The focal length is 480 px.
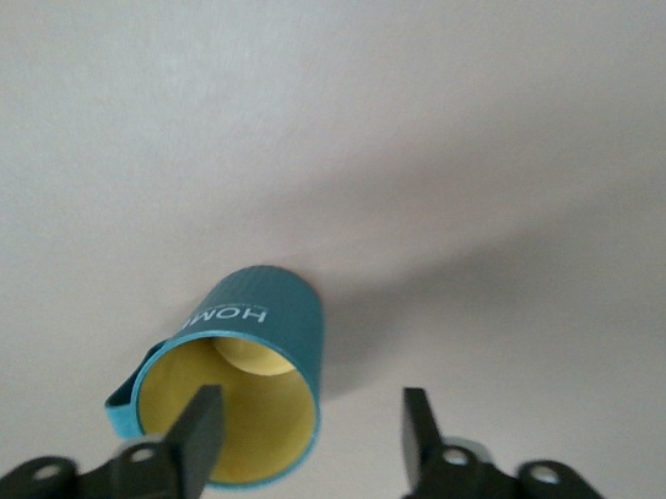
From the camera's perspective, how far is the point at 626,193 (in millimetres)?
265

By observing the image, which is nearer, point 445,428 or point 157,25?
point 157,25

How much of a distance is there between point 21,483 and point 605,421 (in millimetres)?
324

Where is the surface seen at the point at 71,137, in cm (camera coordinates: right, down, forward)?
(-14.7, -6.3, 26.8)

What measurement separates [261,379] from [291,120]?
5.95 inches

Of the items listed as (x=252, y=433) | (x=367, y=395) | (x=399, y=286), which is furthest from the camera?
(x=367, y=395)

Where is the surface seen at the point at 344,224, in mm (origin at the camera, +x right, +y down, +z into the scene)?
(7, -14, 276)

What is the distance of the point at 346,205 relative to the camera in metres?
0.273

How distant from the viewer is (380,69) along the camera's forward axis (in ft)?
0.827

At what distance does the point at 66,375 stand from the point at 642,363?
367 mm

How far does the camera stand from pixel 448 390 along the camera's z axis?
30.3 centimetres

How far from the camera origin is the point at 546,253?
27.7cm

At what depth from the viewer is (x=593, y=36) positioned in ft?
0.798

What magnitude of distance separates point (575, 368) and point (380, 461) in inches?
5.53

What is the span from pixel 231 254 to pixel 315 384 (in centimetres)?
11.0

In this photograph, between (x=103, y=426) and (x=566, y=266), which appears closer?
(x=566, y=266)

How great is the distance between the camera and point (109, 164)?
0.271 m

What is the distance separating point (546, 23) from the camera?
0.796 ft

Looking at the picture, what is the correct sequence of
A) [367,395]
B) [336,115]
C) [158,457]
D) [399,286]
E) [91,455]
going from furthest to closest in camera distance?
[91,455] → [367,395] → [399,286] → [336,115] → [158,457]

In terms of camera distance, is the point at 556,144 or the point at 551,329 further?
the point at 551,329

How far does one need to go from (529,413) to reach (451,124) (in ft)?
0.632

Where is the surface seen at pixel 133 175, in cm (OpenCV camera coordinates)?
(-11.4, -4.2, 27.3)

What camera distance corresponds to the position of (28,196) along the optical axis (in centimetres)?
27.9
